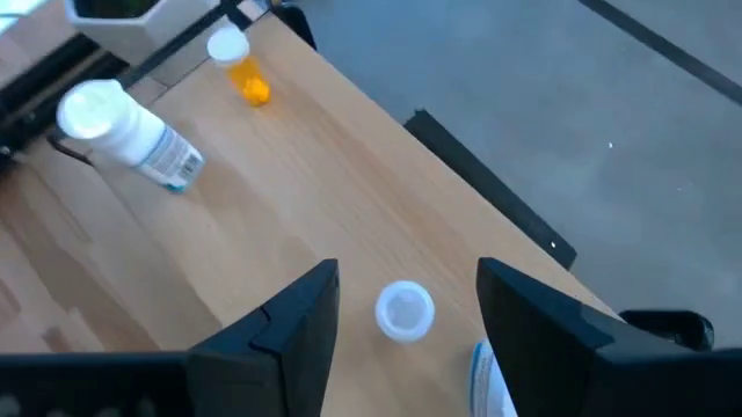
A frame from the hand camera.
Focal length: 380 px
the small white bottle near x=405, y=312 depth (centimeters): 20
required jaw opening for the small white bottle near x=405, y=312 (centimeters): 3
